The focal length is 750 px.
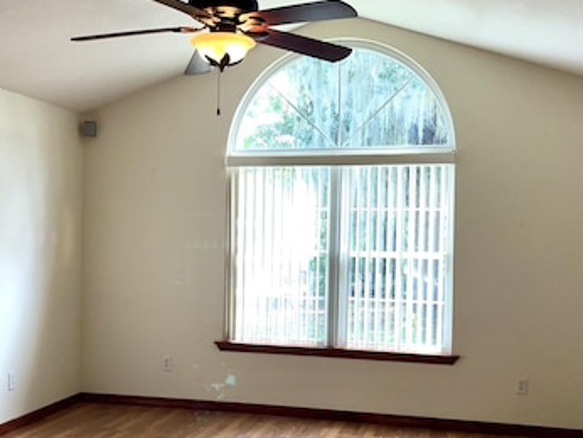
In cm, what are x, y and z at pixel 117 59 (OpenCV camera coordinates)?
(-123, -112, 521)

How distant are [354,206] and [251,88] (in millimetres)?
1240

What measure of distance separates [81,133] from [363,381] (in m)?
3.03

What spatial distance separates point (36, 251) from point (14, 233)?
1.06 feet

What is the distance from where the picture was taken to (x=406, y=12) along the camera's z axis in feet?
16.6

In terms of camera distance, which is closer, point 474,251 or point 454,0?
point 454,0

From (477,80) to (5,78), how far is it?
3.30 m

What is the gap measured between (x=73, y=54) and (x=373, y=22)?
221 cm

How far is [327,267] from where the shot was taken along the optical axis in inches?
227

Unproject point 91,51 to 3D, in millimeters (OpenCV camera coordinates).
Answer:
(-1322, -1107, 4899)

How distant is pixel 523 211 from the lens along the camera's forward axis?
542 cm

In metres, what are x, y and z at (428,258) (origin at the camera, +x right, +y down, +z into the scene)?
(1.01, 0.30, 5.58)

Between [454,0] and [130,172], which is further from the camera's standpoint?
[130,172]

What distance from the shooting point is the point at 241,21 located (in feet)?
8.90

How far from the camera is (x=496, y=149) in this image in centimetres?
548

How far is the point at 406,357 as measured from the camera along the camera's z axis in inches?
217

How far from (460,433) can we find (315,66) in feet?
9.64

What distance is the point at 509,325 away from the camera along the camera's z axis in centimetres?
542

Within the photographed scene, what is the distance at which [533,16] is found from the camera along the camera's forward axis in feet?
14.0

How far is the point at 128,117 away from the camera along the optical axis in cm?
609
